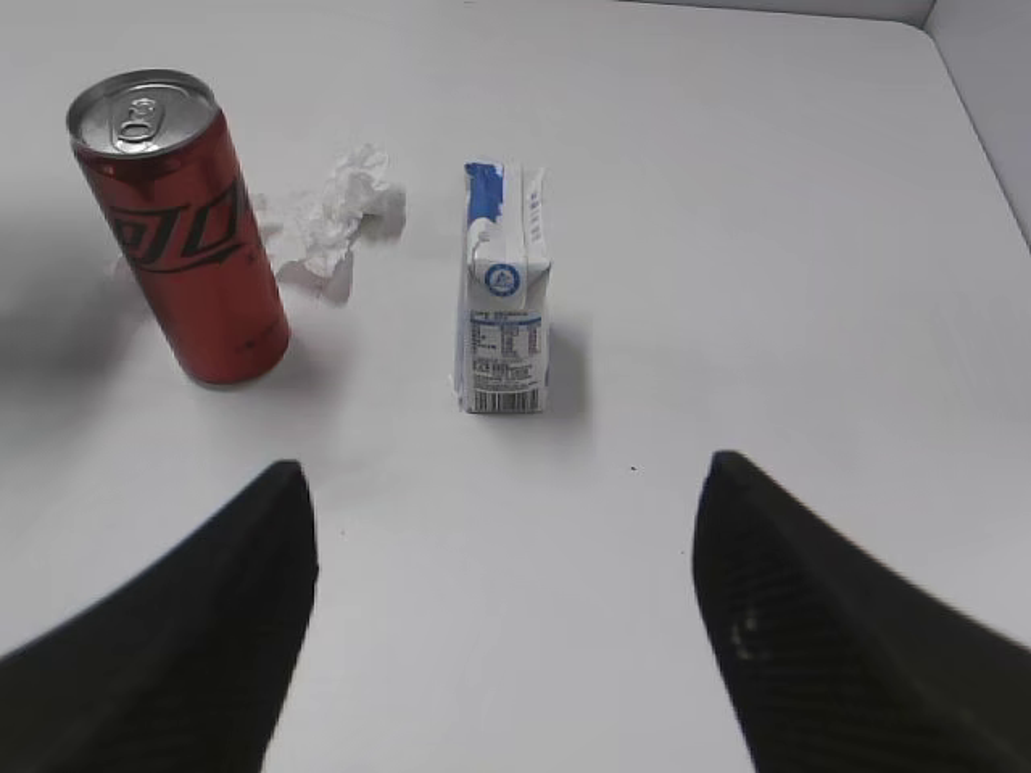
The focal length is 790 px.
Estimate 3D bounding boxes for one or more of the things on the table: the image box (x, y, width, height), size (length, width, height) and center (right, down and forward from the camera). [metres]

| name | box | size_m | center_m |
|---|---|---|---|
| white blue carton | [454, 163, 97, 251] | [0.063, 0.042, 0.103] | [-0.005, -0.040, 0.363] |

